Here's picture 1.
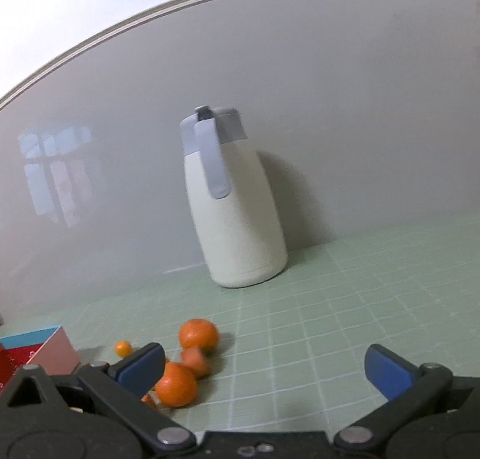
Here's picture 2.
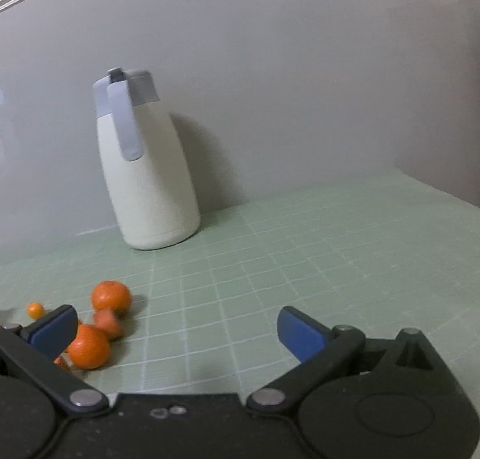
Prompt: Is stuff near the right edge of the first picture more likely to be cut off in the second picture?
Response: No.

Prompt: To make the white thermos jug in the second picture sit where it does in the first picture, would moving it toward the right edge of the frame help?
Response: Yes.

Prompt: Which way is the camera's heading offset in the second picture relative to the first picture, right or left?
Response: Right.

